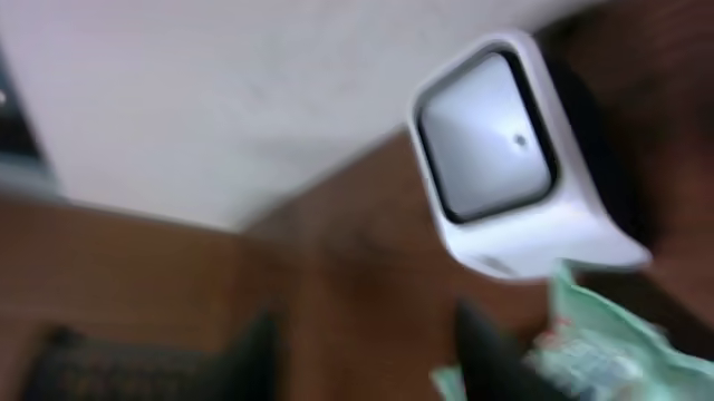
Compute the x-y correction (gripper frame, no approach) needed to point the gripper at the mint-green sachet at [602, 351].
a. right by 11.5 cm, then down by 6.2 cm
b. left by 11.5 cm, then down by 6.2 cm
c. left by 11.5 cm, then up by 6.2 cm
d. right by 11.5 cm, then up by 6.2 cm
a
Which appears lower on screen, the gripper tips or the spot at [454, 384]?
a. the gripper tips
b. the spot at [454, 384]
b
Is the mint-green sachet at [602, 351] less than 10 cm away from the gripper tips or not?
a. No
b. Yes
a
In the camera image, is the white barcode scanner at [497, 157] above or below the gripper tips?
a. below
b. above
b
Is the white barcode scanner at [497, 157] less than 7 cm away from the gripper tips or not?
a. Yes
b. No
b
